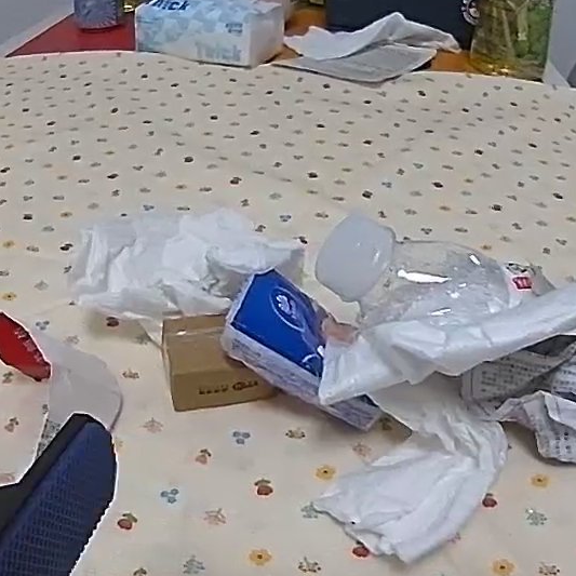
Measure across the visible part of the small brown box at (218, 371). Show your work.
Physical size ≈ 3.9 cm
Endpoints: (209, 316), (224, 404)
Size in the image = √((224 − 209)² + (404 − 316)²) = 89 px
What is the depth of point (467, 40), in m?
0.77
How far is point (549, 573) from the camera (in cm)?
22.1
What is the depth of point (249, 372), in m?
0.27
